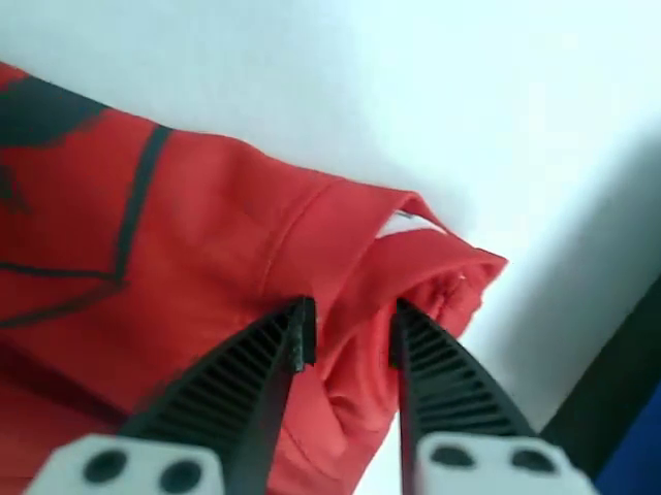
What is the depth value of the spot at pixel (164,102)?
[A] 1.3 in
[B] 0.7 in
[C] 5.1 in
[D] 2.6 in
C
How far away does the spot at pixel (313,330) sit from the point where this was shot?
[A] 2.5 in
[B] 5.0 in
B
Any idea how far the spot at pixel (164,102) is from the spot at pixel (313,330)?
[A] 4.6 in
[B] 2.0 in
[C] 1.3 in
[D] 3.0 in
D
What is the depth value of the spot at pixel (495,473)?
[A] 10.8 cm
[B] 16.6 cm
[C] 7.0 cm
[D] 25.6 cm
C
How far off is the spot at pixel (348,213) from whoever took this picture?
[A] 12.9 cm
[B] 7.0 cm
A
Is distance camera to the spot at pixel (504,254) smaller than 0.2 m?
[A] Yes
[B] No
A
